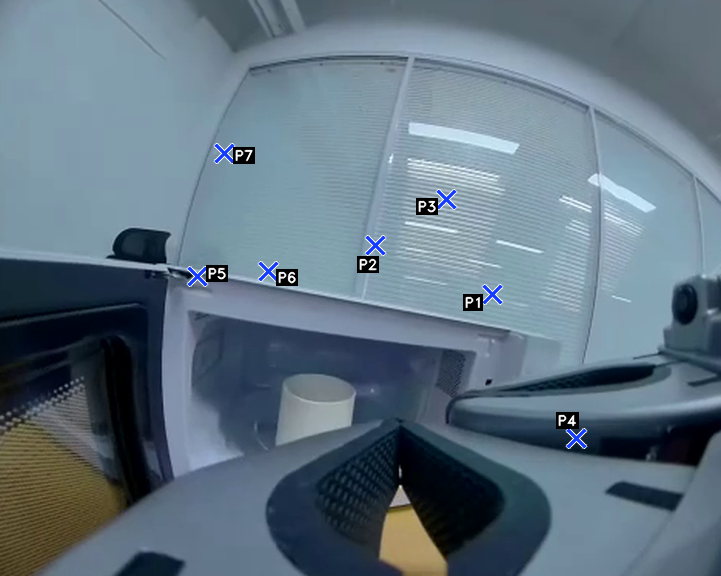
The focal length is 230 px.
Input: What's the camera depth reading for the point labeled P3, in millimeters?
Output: 987 millimetres.
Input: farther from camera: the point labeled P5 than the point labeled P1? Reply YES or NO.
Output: NO.
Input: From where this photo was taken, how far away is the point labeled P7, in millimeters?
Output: 1293 millimetres.
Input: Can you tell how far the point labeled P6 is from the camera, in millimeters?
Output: 1159 millimetres.
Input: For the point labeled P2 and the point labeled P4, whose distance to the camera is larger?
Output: The point labeled P2.
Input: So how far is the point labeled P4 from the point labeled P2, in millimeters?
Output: 1023 millimetres.
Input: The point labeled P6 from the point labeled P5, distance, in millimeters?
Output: 1040 millimetres.
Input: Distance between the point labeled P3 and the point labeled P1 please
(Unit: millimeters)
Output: 486 millimetres.
